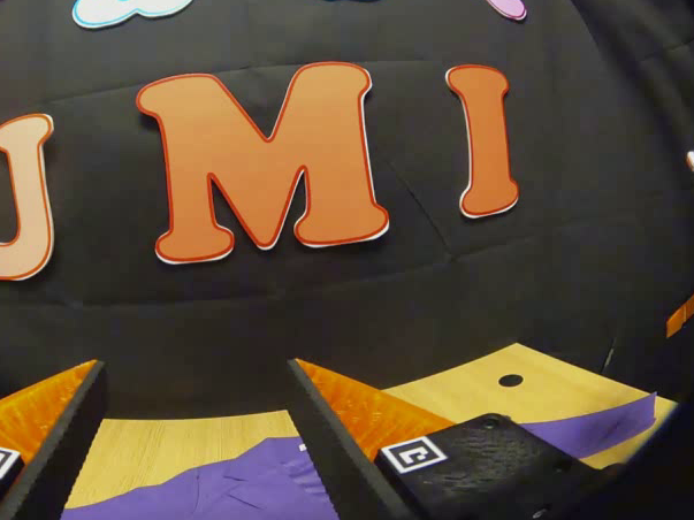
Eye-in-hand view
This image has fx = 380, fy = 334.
Q: Say the depth of the black cloth wall seen at 170,326. (in m) Answer in a sentence.
A: The distance between the lens and the black cloth wall seen at 170,326 is 0.576 m.
Q: Say which is more distant from the camera: the spot at pixel 450,318 or the spot at pixel 23,243. Answer in a sentence.
A: Between the spot at pixel 450,318 and the spot at pixel 23,243, the one lying at greater depth is the spot at pixel 450,318.
Q: Distance of the black cloth wall seen at 170,326 relative to the spot at pixel 121,341? (in m) Answer in a sentence.
A: The distance from the spot at pixel 121,341 to the black cloth wall seen at 170,326 is 0.104 m.
Q: Which sits in front relative to the camera, the spot at pixel 357,459 or the spot at pixel 181,128? Answer in a sentence.
A: Between the spot at pixel 357,459 and the spot at pixel 181,128, the lens is nearest to the spot at pixel 357,459.
Q: how far the spot at pixel 309,288 from the spot at pixel 450,318
(in m) Answer in a sentence.
A: The straight-line distance between the spot at pixel 309,288 and the spot at pixel 450,318 is 0.333 m.
Q: Could you estimate how far the spot at pixel 121,341 is from the camera? (in m) Answer in a sentence.
A: In this image, the depth of the spot at pixel 121,341 is roughly 0.557 m.
Q: What's the depth of the spot at pixel 61,344 in this frame? (in m) Answer in a sentence.
A: The depth at the spot at pixel 61,344 is 0.520 m.
Q: From where this photo was taken, how far away is the spot at pixel 309,288? (in m) Answer in a sentence.
A: The estimated depth of the spot at pixel 309,288 from the camera is 0.619 m.
